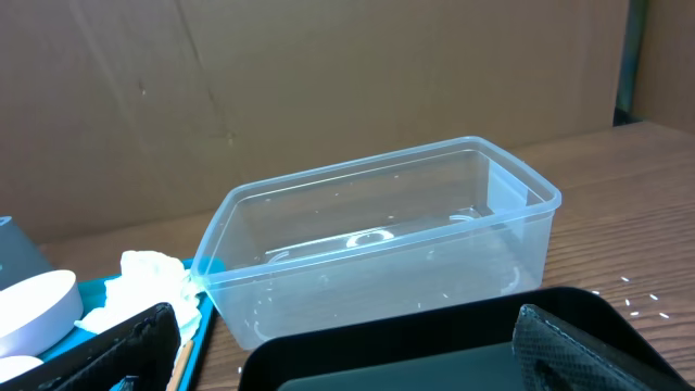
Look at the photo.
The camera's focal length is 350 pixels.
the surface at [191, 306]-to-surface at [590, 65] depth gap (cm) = 20
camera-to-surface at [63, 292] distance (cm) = 39
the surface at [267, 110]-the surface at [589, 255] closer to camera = surface at [589, 255]
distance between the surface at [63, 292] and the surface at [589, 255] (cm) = 56
